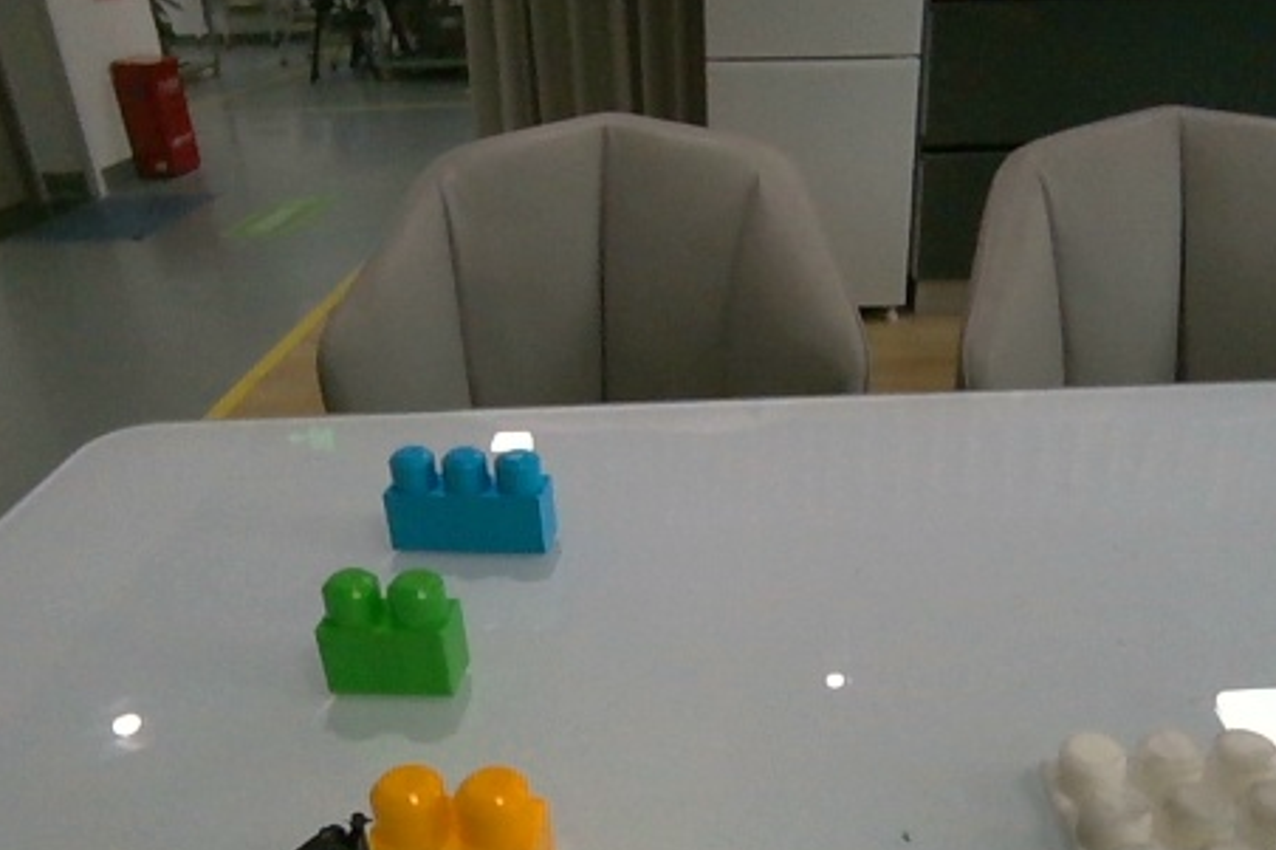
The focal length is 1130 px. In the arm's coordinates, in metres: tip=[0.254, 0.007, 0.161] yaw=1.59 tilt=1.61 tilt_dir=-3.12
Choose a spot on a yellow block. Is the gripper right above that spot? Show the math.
Yellow block: at (464, 845)
Going straight down, the gripper lands: below the picture
Error right in the picture ≈ -0.087 m
Error up in the picture ≈ 0.236 m
Picture right, in the arm's axes = (cos(yaw), sin(yaw)) = (cos(1.59), sin(1.59)) = (-0.019, 1.000)
Picture up, in the arm's axes = (-sin(yaw), cos(yaw)) = (-1.000, -0.019)
Move = error right · picture right + error up · picture up = -0.087 · (-0.019, 1.000) + 0.236 · (-1.000, -0.019) = (-0.234, -0.091) m
Target = tip + move = (0.254, 0.007) + (-0.234, -0.091) = (0.020, -0.084) m
Distance to move = √((-0.234)² + (-0.091)²) = 0.251 m
Lined up (within 0.02 m)? 0.251 ≥ 0.02, so no
